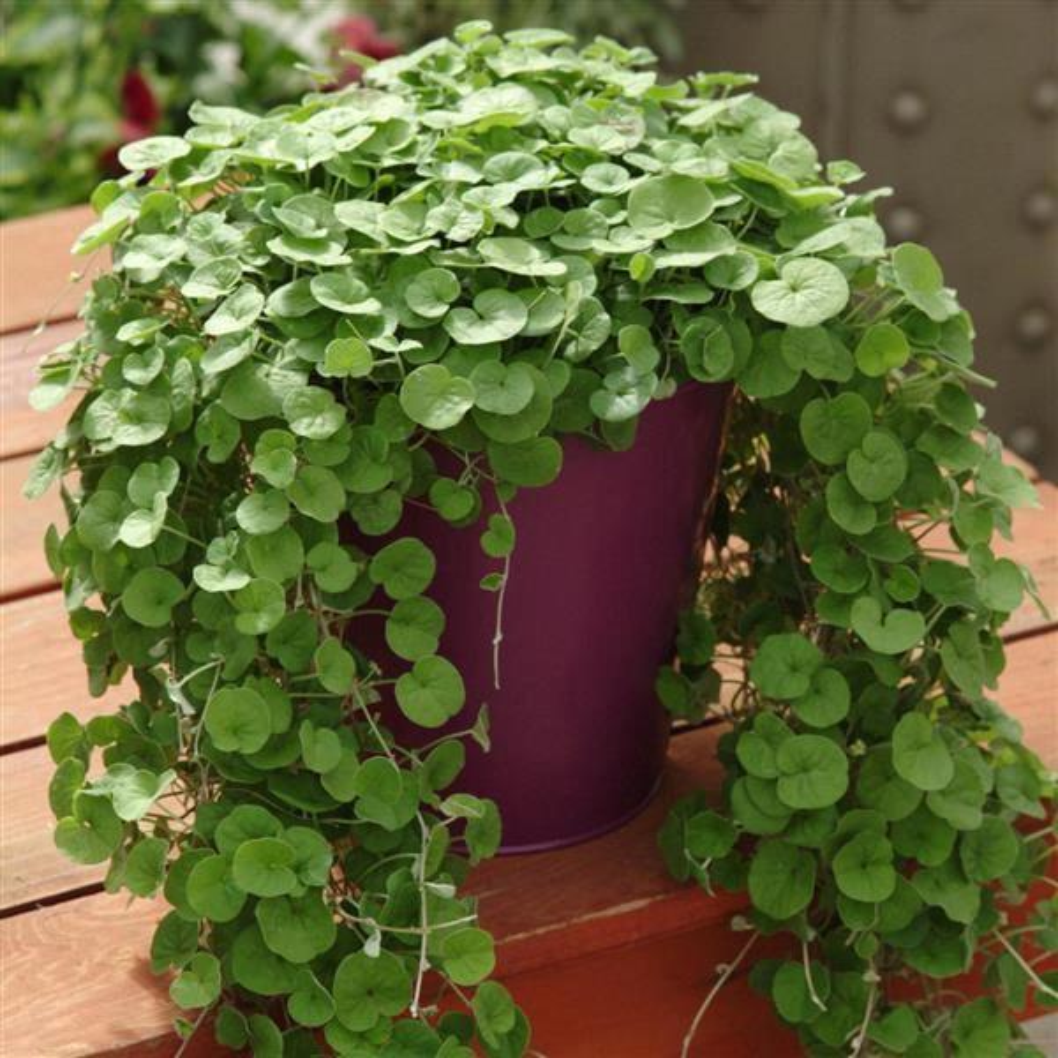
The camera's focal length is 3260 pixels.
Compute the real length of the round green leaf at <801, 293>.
About 3.1 cm

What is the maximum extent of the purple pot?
About 16.9 cm

